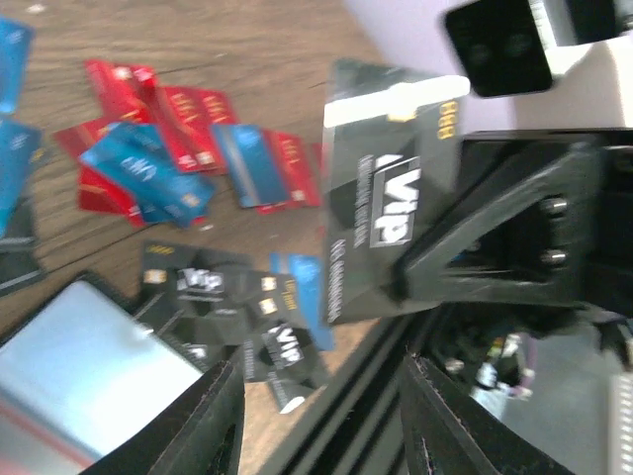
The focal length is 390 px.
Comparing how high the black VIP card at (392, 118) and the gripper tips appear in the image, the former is higher.
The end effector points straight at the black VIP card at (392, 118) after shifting 0.02 m to the right and 0.05 m up.
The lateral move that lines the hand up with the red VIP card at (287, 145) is 0.04 m to the left.
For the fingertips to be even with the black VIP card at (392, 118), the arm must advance 0.06 m.
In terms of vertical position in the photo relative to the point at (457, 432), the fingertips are further up.
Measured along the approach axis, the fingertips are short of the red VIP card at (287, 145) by 0.33 m.
